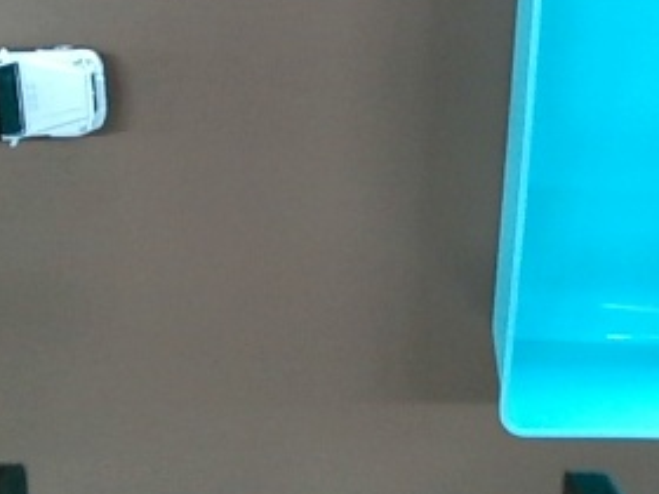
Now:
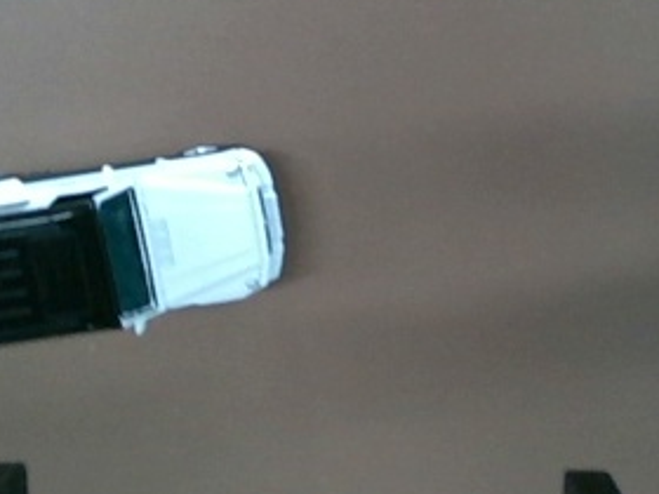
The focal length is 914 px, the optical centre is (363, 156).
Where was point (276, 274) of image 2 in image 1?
[99, 125]
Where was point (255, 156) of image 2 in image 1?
[94, 54]
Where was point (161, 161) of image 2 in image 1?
[38, 50]
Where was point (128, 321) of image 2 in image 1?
[6, 137]
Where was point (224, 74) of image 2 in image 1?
[83, 3]
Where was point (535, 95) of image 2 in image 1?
[264, 41]
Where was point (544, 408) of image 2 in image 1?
[254, 229]
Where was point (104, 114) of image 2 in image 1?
[9, 17]
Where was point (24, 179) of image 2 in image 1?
out of view
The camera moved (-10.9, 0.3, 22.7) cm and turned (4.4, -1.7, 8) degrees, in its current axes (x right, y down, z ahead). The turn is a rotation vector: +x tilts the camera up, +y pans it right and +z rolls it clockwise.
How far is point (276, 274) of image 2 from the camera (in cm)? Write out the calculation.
Same point in image 1: (99, 125)
Lens distortion: small
Corrected for the turn = (99, 125) rotated by (-4.4, 1.7, -8) degrees = (131, 230)
Disparity in x = 131 − 276 = -145 px
Pixels from centre = 131 − 363 = -232 px
Depth = (focal length × move right − pixels from centre × move ahead) ÷ disparity = (914 × (-10.9) − (-232) × 22.7) ÷ (-145) = (-9962.6 − (-5266.4)) ÷ (-145) = -4696.2 ÷ (-145) = 32.4 cm
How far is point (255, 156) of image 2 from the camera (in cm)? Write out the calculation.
Same point in image 1: (94, 54)
Lens distortion: small
Corrected for the turn = (94, 54) rotated by (-4.4, 1.7, -8) degrees = (118, 161)
Disparity in x = 118 − 255 = -137 px
Pixels from centre = 118 − 363 = -245 px
Depth = (focal length × move right − pixels from centre × move ahead) ÷ disparity = (914 × (-10.9) − (-245) × 22.7) ÷ (-137) = (-9962.6 − (-5561.5)) ÷ (-137) = -4401.1 ÷ (-137) = 32.1 cm
